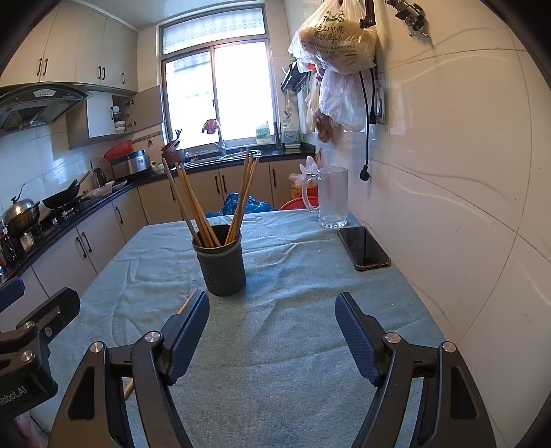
1. Say the depth of the spot at pixel (251, 291). Use cm.
36.1
2. Say the depth of the spot at pixel (274, 189). Use cm.
154.4
3. Say the depth of the spot at pixel (343, 180). Use cm.
48.8
